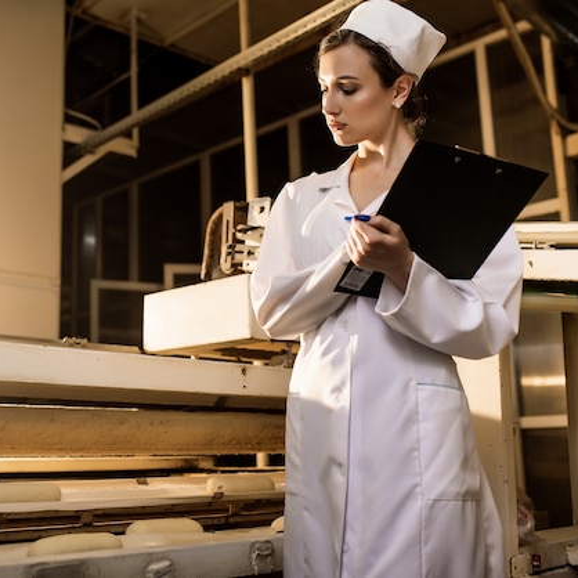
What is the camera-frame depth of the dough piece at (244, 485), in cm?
187.1
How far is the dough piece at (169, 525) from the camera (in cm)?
157.5
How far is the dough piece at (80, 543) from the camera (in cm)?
131.4
